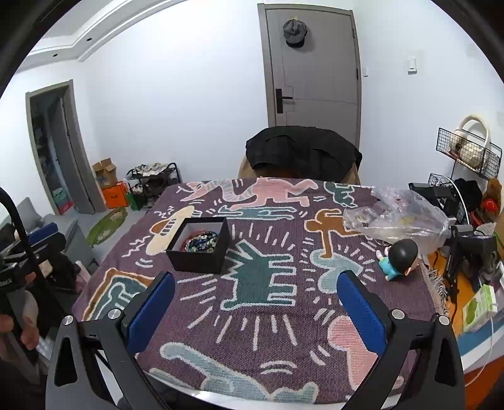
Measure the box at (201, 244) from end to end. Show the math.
Physical size ≈ 12.6 cm
Edge pixels: (169, 243), (228, 245)
Size in pixels = √((228 − 169)² + (245 − 243)²) = 59 px
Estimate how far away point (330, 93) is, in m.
1.385
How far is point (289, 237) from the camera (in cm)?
44.2
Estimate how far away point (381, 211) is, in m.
0.412
